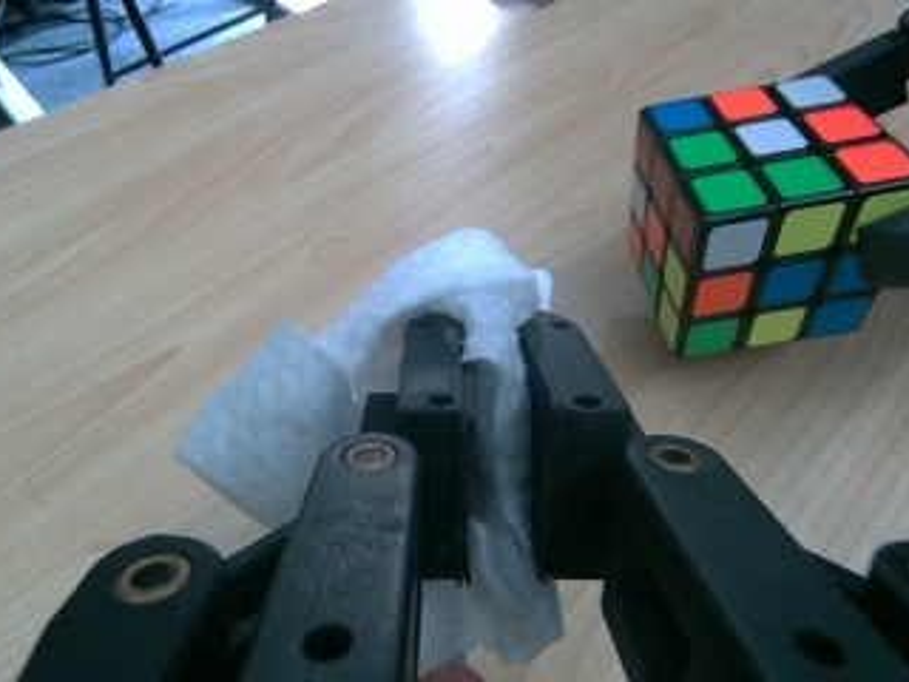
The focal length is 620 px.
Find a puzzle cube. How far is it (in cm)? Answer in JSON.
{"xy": [768, 169], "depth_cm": 16.0}
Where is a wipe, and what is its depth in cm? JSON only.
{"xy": [285, 407], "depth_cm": 10.0}
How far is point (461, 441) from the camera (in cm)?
7.9
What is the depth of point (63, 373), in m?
0.223
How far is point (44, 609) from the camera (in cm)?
17.3
